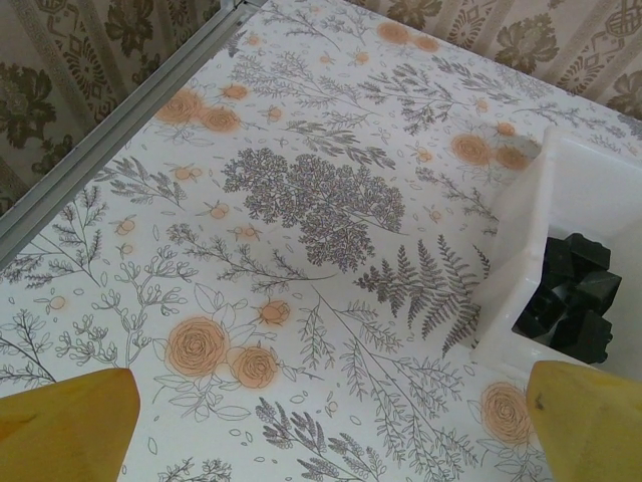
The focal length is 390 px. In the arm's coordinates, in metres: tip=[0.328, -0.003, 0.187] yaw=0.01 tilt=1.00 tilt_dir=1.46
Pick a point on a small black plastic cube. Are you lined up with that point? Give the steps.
Small black plastic cube: pixel (592, 256)
Going straight down, the gripper lands at: (281, 439)
Offset right in the image ≈ 0.229 m
Offset up in the image ≈ 0.124 m
Image right, in the arm's axes = (cos(yaw), sin(yaw)) = (cos(0.01), sin(0.01)) = (1.000, 0.010)
Image up, in the arm's axes = (-sin(yaw), cos(yaw)) = (-0.010, 1.000)
Move = offset right × image right + offset up × image up = 0.229 × (1.000, 0.010) + 0.124 × (-0.010, 1.000) = (0.228, 0.126) m
Goal = tip + move = (0.328, -0.003) + (0.228, 0.126) = (0.556, 0.123) m
Length of the move = √(0.228² + 0.126²) = 0.260 m
Lined up (within 0.02 m)? 0.260 ≥ 0.02, so no
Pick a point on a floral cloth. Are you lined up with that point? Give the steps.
Floral cloth: pixel (275, 255)
Going straight down, the gripper lands at: (281, 439)
Offset right in the image ≈ -0.012 m
Offset up in the image ≈ 0.126 m
Image right, in the arm's axes = (cos(yaw), sin(yaw)) = (cos(0.01), sin(0.01)) = (1.000, 0.010)
Image up, in the arm's axes = (-sin(yaw), cos(yaw)) = (-0.010, 1.000)
Move = offset right × image right + offset up × image up = -0.012 × (1.000, 0.010) + 0.126 × (-0.010, 1.000) = (-0.013, 0.126) m
Goal = tip + move = (0.328, -0.003) + (-0.013, 0.126) = (0.315, 0.123) m
Length of the move = √((-0.013)² + 0.126²) = 0.127 m
Lined up (within 0.02 m)? 0.127 ≥ 0.02, so no
